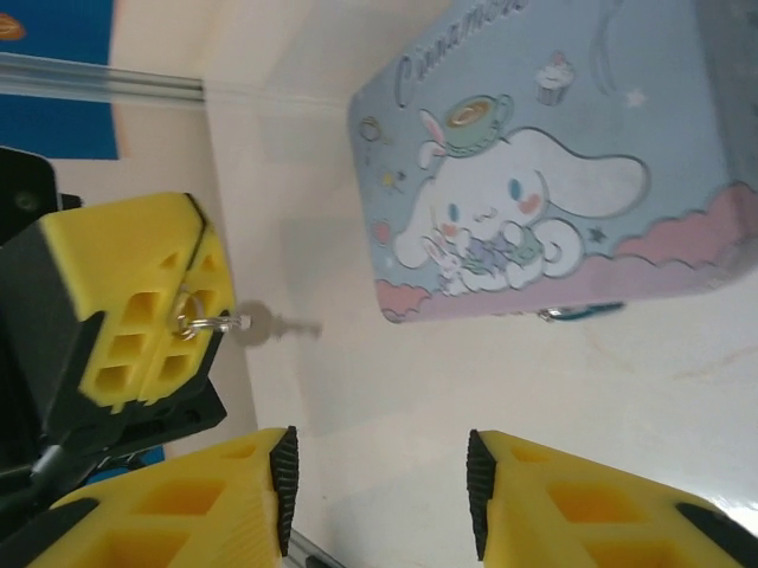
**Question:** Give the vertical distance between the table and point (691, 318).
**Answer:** Measured up from the table, point (691, 318) is at 0.000 metres.

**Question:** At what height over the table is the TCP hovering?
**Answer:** The tool tip's height over the table is 0.169 metres.

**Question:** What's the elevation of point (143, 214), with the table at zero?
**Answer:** Point (143, 214) is 0.199 metres above the table.

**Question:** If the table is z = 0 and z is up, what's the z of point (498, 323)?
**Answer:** Relative to the table, the height of point (498, 323) is 0.000 metres.

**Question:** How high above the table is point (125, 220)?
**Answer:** Relative to the table, the height of point (125, 220) is 0.203 metres.

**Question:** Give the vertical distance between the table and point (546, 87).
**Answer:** Measured up from the table, point (546, 87) is at 0.075 metres.

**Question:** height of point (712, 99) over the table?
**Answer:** Point (712, 99) is 0.074 metres above the table.

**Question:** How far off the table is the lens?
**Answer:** The camera is 0.218 metres above the table.

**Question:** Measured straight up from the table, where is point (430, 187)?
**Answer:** Measured up from the table, point (430, 187) is at 0.075 metres.

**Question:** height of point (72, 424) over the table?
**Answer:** Point (72, 424) is 0.222 metres above the table.

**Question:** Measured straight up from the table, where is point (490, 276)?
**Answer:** Measured up from the table, point (490, 276) is at 0.074 metres.

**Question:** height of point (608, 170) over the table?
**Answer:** Relative to the table, the height of point (608, 170) is 0.074 metres.

